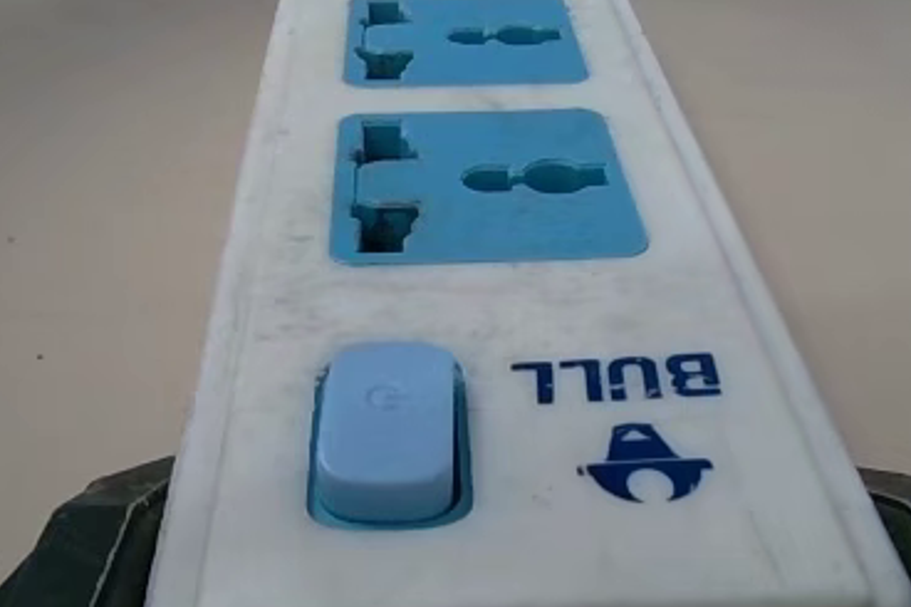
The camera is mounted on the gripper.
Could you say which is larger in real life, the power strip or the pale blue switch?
The power strip
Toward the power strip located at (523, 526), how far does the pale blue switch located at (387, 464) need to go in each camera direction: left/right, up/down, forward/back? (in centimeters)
Right by 1.0cm, down by 0.5cm and forward by 0.0cm
